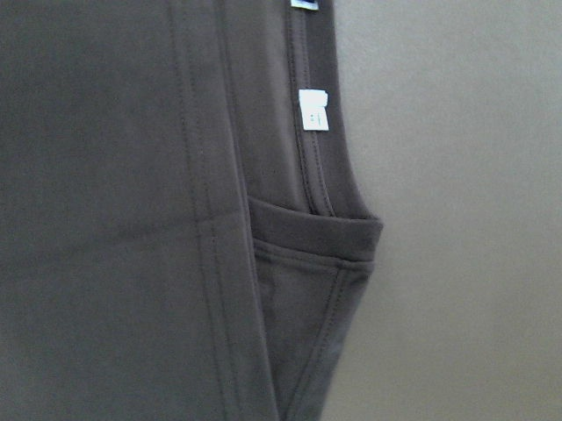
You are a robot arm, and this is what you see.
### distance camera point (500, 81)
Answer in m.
Maybe 0.201 m.

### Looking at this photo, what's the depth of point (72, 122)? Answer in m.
Estimated at 0.174 m.

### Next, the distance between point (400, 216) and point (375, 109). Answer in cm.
roughly 5.2 cm

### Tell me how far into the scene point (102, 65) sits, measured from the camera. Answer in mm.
Point (102, 65) sits about 178 mm away.

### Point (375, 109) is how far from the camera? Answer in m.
0.191 m.

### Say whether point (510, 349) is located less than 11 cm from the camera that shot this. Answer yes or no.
no

